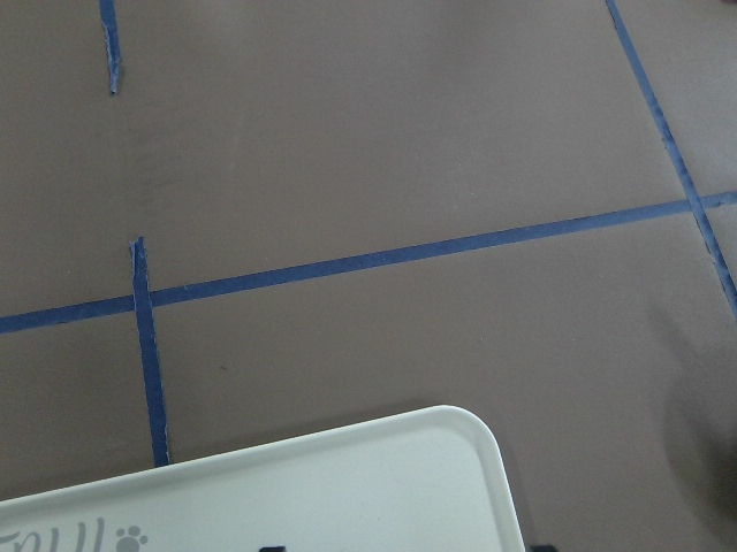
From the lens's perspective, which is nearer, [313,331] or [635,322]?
[313,331]

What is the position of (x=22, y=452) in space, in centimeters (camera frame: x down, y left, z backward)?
(9.6, 19.1, -29.4)

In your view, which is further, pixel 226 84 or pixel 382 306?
pixel 226 84

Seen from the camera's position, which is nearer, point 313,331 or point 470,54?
point 313,331

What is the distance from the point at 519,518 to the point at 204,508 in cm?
18.6

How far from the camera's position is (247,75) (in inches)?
14.95

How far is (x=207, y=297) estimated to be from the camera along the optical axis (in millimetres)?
333

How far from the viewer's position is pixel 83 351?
0.31 meters

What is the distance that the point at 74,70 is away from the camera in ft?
1.19

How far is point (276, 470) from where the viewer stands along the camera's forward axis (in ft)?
1.01

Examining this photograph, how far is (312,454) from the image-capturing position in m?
0.31

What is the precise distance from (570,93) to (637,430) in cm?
25.4

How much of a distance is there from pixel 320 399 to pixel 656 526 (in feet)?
0.74

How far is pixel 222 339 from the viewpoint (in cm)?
32.7

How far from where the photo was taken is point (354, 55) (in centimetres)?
39.8

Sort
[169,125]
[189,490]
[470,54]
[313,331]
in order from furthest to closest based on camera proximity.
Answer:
1. [470,54]
2. [169,125]
3. [313,331]
4. [189,490]

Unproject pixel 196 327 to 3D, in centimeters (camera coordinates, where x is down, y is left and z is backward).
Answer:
(2.9, 10.5, -32.7)

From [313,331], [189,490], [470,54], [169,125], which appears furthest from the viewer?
[470,54]

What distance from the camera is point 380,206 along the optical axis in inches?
14.46

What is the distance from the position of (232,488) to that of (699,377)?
0.32 metres

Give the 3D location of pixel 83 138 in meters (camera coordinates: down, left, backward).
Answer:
(-0.092, 0.186, -0.349)

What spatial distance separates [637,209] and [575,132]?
7.4 centimetres

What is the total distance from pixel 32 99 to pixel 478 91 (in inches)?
12.20
